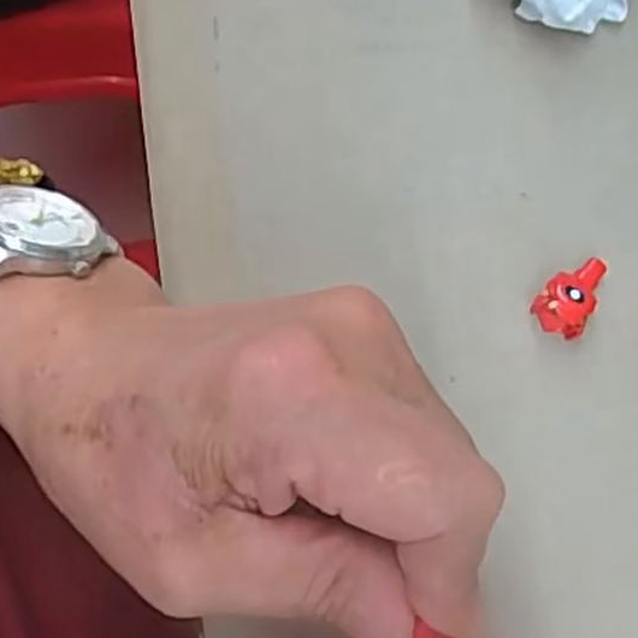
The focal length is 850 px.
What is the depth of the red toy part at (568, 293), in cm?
25.7
